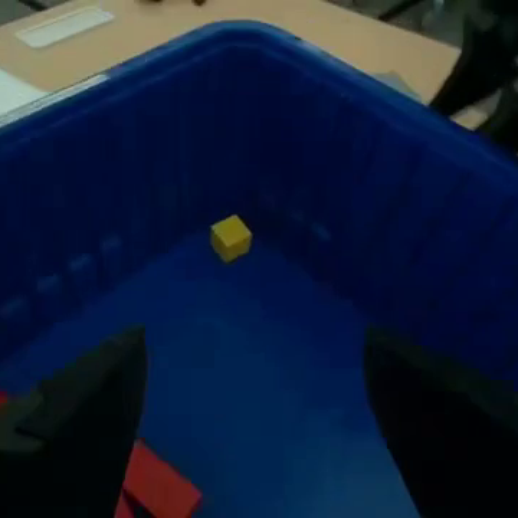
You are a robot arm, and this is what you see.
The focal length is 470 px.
Q: I want to know how far the red block near (167, 495) is from the camera.
A: 31.6 cm
Q: Up-down offset from the TCP line to the red block near (167, 495), per the wrist camera?
A: 20.2 cm down
Q: What is the lateral distance, with direction, from the gripper tips to the red block near (167, 495)?
A: 4.5 cm left
Q: What's the remaining forward stroke to the small yellow block near (232, 236)?
A: 34.8 cm
